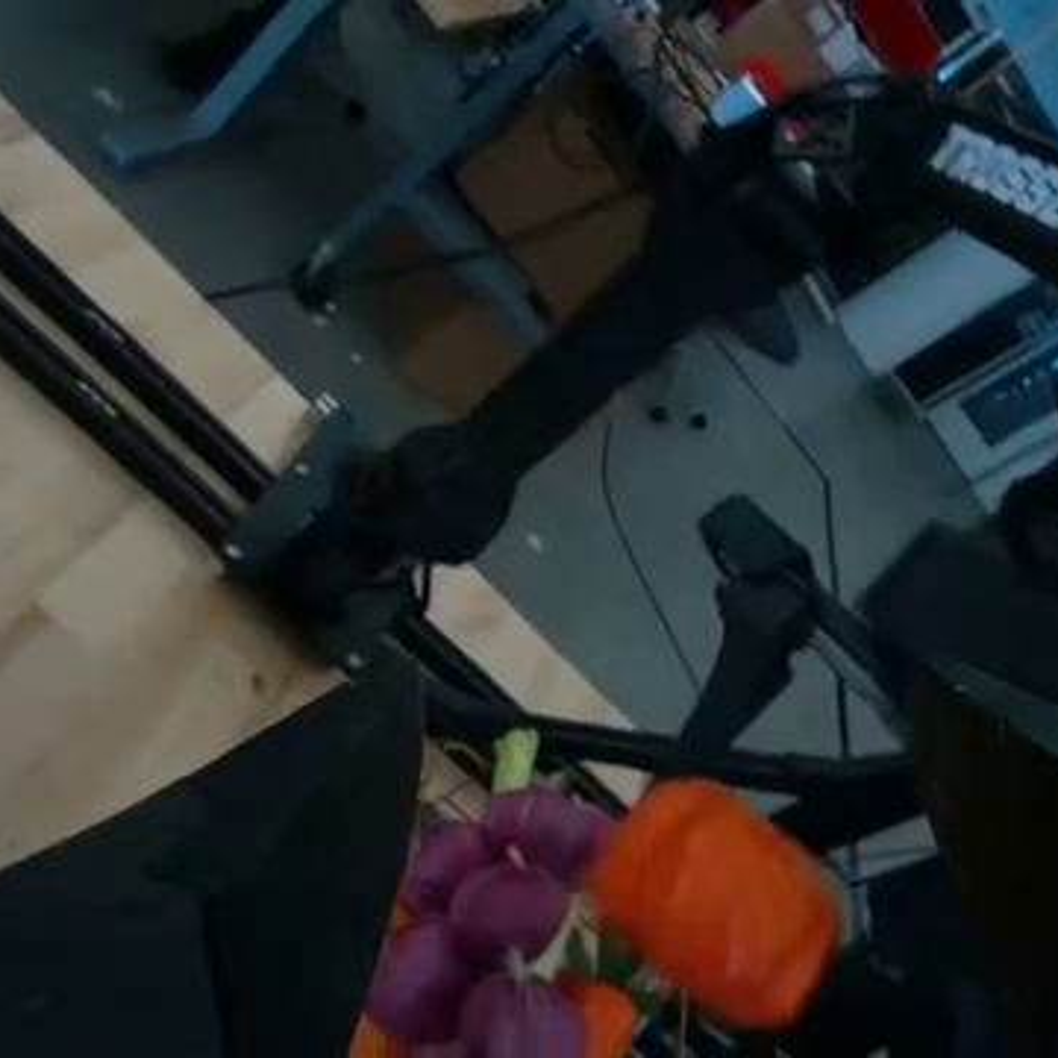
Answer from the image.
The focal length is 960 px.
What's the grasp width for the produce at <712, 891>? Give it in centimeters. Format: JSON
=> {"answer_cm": 8.2}
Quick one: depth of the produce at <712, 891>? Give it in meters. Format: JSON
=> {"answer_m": 0.311}
